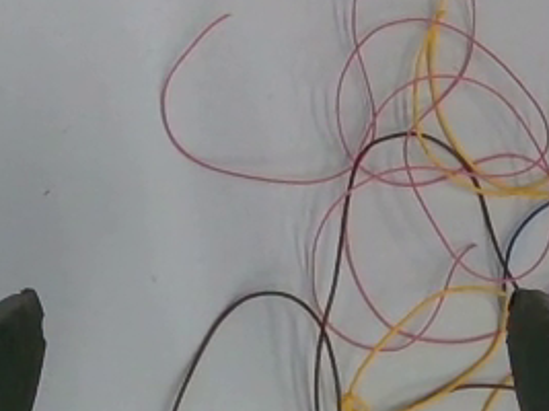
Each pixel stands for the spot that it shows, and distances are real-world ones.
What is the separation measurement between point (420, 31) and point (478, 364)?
0.501ft

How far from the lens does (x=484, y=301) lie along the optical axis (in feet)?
1.177

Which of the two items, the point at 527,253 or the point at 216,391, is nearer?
the point at 216,391

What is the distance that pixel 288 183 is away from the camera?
34.8cm

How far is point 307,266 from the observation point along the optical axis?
1.132ft

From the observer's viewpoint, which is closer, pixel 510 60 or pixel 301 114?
pixel 301 114

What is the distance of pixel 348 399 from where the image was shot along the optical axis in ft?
1.115

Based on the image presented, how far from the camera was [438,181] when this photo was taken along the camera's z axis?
361 mm

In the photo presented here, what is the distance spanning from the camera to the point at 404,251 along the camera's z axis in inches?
13.94

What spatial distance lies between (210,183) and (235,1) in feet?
0.270

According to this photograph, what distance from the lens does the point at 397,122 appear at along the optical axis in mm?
361

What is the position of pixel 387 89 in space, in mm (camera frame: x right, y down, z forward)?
(51, -52, 362)

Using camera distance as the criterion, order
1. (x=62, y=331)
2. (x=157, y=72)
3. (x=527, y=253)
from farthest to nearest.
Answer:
(x=527, y=253) > (x=157, y=72) > (x=62, y=331)

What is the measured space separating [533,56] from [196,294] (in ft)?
0.636

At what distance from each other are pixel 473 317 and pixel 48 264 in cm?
18.5

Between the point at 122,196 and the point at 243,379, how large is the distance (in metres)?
0.091

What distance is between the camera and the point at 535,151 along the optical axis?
0.373m

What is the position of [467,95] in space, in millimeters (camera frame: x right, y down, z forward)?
(89, -51, 369)

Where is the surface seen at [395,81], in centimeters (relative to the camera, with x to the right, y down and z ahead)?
(5.5, -5.6, 36.4)

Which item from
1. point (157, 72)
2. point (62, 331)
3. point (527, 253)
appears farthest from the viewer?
point (527, 253)

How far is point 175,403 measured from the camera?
32.5 centimetres

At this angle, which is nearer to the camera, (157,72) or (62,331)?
(62,331)

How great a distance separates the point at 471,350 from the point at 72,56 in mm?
214
